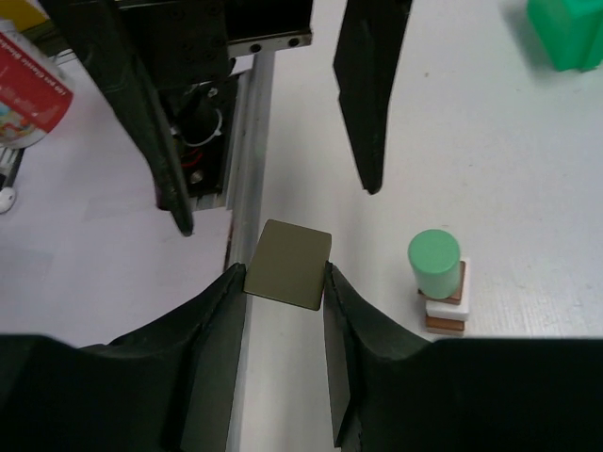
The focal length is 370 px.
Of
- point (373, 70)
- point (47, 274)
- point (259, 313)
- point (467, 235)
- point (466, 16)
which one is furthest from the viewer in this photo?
point (47, 274)

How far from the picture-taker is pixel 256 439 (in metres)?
0.337

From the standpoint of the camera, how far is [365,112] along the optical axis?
16.0 centimetres

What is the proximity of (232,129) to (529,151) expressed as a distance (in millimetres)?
361

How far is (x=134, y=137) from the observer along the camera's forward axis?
0.140m

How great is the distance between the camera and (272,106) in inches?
20.17

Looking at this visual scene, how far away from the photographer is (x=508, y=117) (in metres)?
0.378

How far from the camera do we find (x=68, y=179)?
62.4cm

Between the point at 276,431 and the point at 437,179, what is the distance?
29.1 cm

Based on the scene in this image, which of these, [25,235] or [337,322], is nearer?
[337,322]

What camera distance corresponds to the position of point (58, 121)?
71.9 cm

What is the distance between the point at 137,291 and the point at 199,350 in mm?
427

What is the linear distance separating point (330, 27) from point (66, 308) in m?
0.544

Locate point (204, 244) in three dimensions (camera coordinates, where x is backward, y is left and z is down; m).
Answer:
(-0.452, 0.119, 0.016)

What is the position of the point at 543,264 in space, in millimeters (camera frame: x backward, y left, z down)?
(-311, -206, 28)

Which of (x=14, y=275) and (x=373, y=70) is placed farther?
(x=14, y=275)

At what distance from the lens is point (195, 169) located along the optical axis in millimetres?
500

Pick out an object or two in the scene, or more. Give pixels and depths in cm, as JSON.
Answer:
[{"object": "flat olive block", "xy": [287, 262], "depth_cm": 14.5}, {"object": "green cylinder", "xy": [433, 261], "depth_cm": 21.3}]
